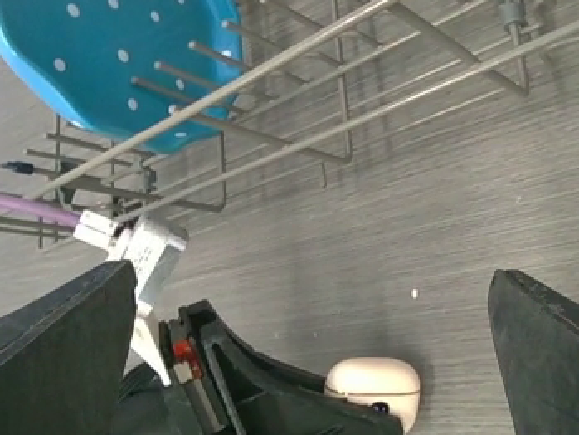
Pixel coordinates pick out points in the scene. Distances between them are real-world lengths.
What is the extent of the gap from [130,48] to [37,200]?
0.337ft

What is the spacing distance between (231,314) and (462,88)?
230 millimetres

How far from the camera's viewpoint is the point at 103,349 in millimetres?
133

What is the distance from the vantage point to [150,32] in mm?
399

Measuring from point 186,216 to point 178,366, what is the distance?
0.249m

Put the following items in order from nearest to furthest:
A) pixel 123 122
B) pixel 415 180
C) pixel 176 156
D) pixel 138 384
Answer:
1. pixel 138 384
2. pixel 123 122
3. pixel 415 180
4. pixel 176 156

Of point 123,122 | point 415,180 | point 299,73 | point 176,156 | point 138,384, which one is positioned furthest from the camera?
point 176,156

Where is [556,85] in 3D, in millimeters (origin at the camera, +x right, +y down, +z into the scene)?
(140, -69, 333)

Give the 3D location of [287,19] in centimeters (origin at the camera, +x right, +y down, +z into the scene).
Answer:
(-0.1, -14.6, 47.7)

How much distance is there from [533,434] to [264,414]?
20.4 centimetres

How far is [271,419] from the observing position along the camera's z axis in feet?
1.014

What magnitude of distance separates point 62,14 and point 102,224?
0.114 m

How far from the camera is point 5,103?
791 mm

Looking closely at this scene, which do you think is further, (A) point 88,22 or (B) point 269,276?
(B) point 269,276

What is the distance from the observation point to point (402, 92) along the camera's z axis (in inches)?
15.68

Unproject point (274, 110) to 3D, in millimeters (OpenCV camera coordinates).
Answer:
(-10, -78, 473)

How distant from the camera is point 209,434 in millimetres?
296

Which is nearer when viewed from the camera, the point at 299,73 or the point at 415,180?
the point at 415,180

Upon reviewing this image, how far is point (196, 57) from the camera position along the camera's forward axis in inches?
16.87

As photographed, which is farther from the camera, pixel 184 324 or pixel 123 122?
pixel 123 122

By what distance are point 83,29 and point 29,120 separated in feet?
1.401

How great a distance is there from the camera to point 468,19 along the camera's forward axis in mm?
371

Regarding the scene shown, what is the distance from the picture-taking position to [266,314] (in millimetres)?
454
